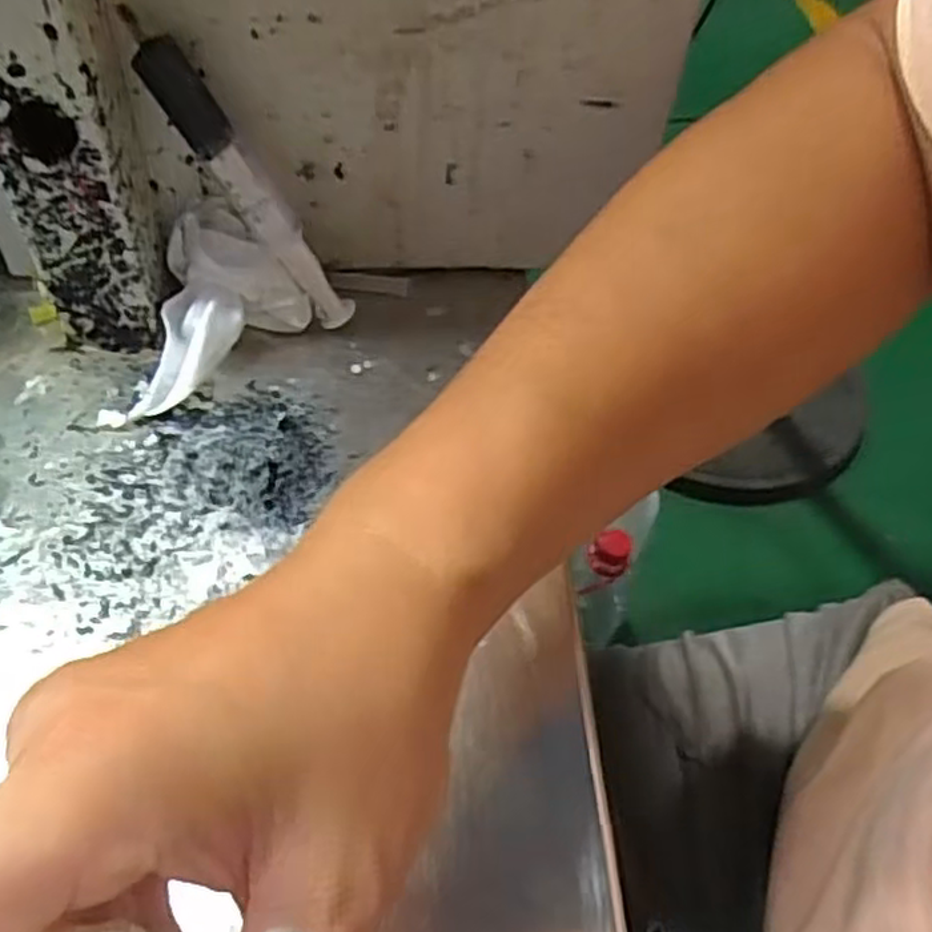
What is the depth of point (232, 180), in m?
0.315
